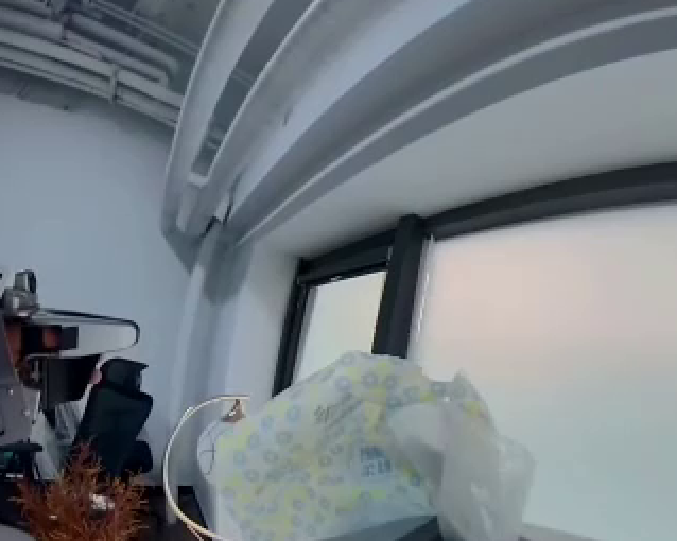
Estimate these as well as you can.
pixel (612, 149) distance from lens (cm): 52.4
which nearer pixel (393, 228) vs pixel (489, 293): pixel (489, 293)
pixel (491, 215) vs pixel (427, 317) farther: pixel (427, 317)
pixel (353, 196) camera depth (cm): 110.0
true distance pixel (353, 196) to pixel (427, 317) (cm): 46.0
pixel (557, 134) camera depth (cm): 56.7
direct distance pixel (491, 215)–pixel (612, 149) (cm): 37.5
